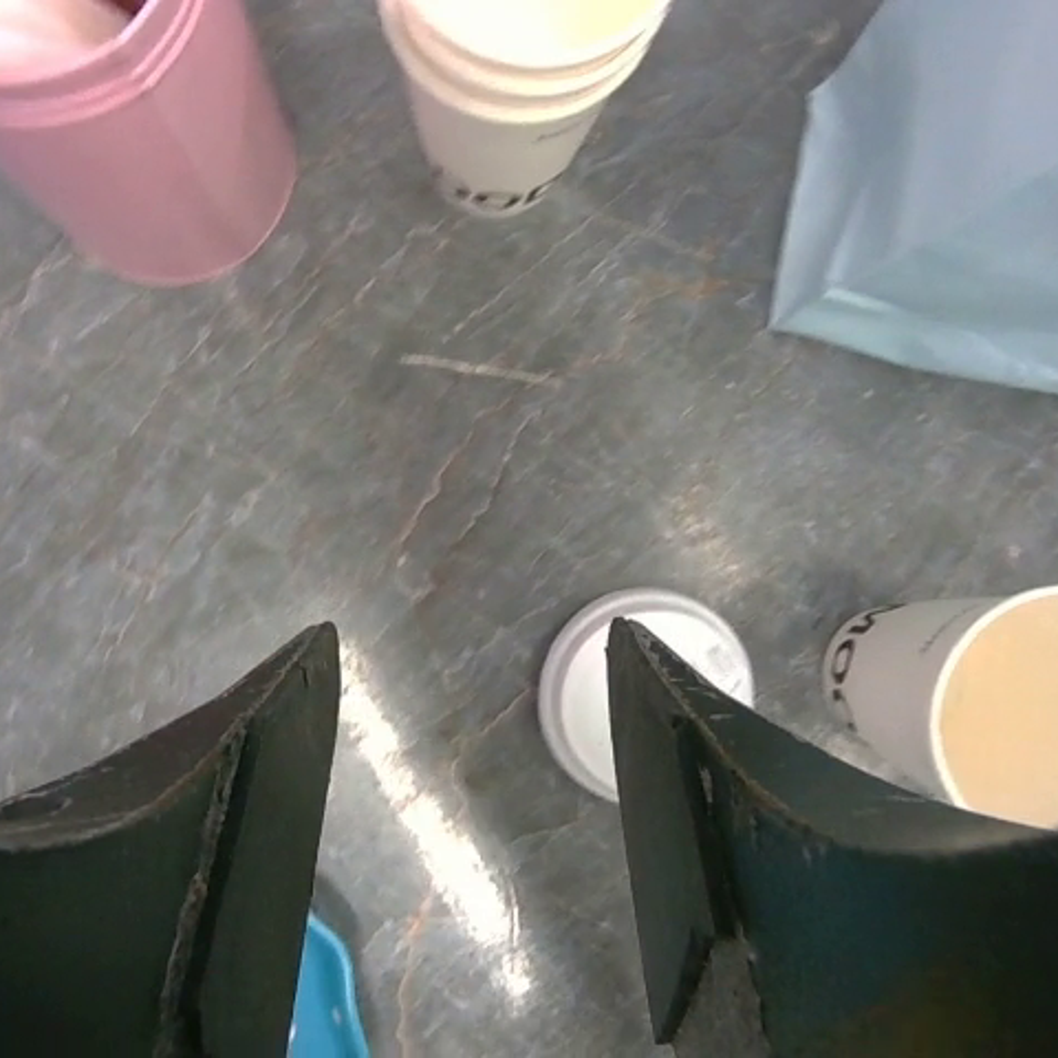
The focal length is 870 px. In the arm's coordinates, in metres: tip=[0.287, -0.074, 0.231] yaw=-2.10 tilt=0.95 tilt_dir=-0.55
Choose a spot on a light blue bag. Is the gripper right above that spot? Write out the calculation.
Light blue bag: pixel (981, 219)
Going straight down, the gripper lands at: (465, 613)
Offset right in the picture ≈ 0.150 m
Offset up in the picture ≈ 0.116 m
Picture right, in the arm's axes = (cos(yaw), sin(yaw)) = (cos(-2.10), sin(-2.10)) = (-0.505, -0.863)
Picture up, in the arm's axes = (-sin(yaw), cos(yaw)) = (0.863, -0.505)
Move = offset right × picture right + offset up × picture up = 0.150 × (-0.505, -0.863) + 0.116 × (0.863, -0.505) = (0.024, -0.188) m
New position = tip + move = (0.287, -0.074) + (0.024, -0.188) = (0.311, -0.262) m
Length of the move = √(0.024² + (-0.188)²) = 0.190 m
Lined up (within 0.02 m)? 0.190 ≥ 0.02, so no
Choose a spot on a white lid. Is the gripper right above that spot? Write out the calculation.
White lid: pixel (574, 715)
Going straight down, the gripper lands at: (465, 613)
Offset right in the picture ≈ 0.045 m
Offset up in the picture ≈ -0.041 m
Picture right, in the arm's axes = (cos(yaw), sin(yaw)) = (cos(-2.10), sin(-2.10)) = (-0.505, -0.863)
Picture up, in the arm's axes = (-sin(yaw), cos(yaw)) = (0.863, -0.505)
Move = offset right × picture right + offset up × picture up = 0.045 × (-0.505, -0.863) + (-0.041) × (0.863, -0.505) = (-0.058, -0.018) m
New position = tip + move = (0.287, -0.074) + (-0.058, -0.018) = (0.229, -0.092) m
Length of the move = √((-0.058)² + (-0.018)²) = 0.061 m
Lined up (within 0.02 m)? 0.061 ≥ 0.02, so no
